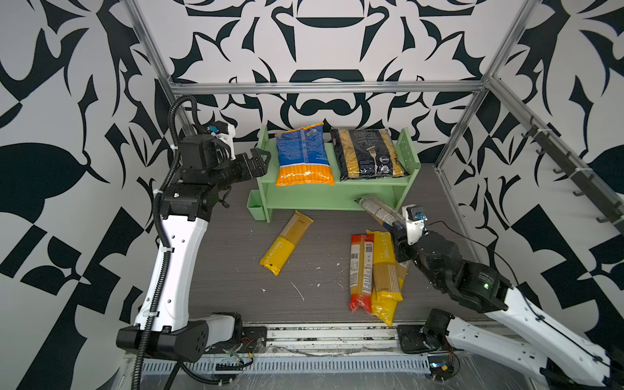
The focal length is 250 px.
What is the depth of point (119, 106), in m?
0.719
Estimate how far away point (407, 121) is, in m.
1.094
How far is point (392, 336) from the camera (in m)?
0.762
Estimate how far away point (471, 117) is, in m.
1.031
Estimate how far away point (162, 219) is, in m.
0.427
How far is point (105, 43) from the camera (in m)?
0.678
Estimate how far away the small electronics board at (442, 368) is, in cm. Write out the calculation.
Opposite edges: (429, 368), (454, 368)
Actual span ≈ 7.1 cm
Span in the image = 454 - 429 = 25 px
Distance from the camera = focal length × actual span / span in the image = 250 × 7.1 / 25 = 71.0 cm
